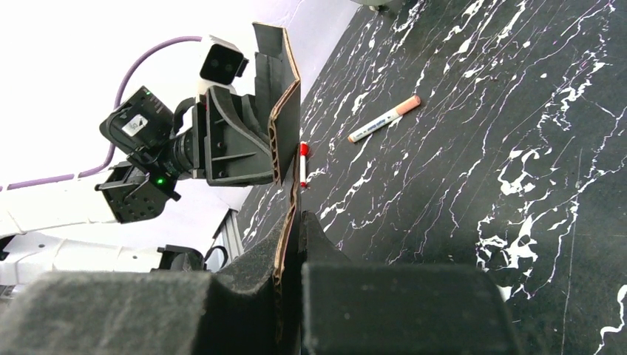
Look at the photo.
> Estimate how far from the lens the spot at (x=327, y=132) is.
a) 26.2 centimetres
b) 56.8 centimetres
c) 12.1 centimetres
b
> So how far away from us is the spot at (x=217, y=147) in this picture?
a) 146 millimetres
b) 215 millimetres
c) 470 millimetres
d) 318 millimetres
d
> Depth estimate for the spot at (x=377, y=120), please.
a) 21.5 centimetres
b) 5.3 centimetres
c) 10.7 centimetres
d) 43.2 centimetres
d
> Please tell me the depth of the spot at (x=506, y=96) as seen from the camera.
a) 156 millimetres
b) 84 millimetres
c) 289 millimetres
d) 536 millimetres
c
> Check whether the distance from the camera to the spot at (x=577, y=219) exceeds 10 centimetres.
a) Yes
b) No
a
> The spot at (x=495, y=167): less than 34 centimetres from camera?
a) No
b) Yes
b
